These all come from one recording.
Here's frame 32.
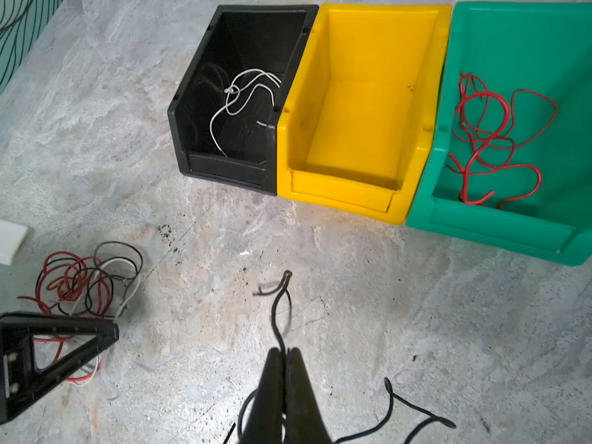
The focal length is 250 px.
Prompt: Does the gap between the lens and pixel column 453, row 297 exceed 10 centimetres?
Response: Yes

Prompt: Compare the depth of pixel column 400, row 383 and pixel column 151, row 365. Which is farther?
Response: Pixel column 151, row 365

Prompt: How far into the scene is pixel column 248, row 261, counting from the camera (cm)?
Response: 26.6 centimetres

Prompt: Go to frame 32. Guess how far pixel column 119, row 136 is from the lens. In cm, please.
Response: 35.7 centimetres

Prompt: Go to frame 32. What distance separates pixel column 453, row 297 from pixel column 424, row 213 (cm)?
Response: 7.8 centimetres

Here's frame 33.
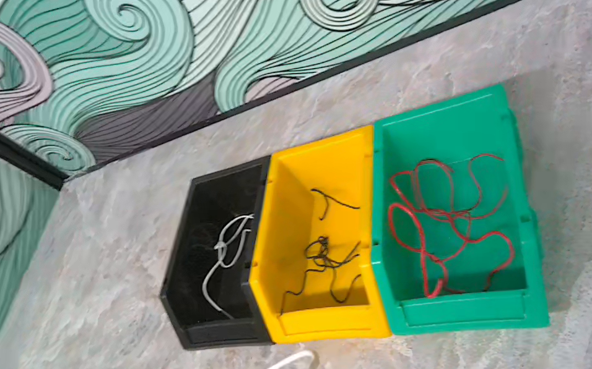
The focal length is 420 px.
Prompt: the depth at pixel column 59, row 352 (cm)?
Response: 64.0 centimetres

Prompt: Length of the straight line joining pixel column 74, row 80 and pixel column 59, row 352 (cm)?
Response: 41.1 centimetres

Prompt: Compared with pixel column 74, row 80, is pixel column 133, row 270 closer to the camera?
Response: Yes

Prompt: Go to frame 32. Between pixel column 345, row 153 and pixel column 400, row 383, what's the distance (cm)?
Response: 21.0 centimetres

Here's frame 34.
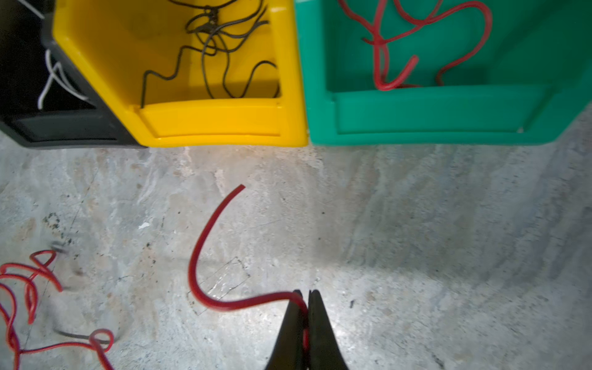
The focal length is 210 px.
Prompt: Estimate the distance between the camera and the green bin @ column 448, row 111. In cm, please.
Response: 10.1 centimetres

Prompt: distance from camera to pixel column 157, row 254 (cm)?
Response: 17.6 centimetres

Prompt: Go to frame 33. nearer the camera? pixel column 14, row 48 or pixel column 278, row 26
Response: Pixel column 278, row 26

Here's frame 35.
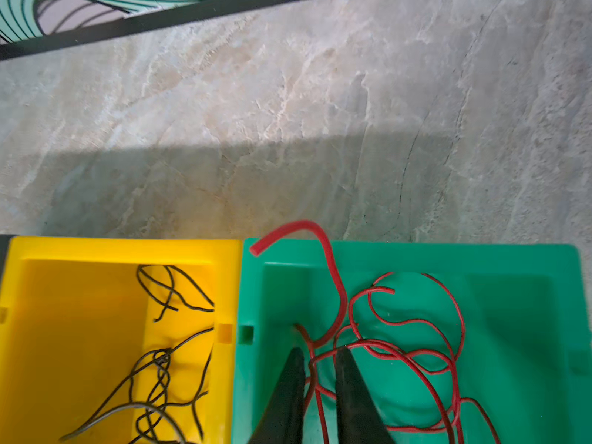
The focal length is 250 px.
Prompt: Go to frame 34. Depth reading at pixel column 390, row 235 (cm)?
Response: 14.1 centimetres

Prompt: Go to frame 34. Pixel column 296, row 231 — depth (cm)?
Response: 15.3 centimetres

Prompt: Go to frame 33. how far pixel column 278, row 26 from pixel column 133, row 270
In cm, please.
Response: 39.8 centimetres

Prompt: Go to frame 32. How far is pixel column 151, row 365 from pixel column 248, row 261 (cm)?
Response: 13.9 centimetres

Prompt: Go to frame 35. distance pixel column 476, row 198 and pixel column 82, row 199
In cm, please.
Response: 31.3 centimetres

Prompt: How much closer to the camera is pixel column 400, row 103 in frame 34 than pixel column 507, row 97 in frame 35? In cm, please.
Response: 5.5 centimetres

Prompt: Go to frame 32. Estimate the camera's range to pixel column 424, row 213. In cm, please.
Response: 21.0 centimetres

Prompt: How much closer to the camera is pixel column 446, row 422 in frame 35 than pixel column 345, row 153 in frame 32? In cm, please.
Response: 15.3 centimetres

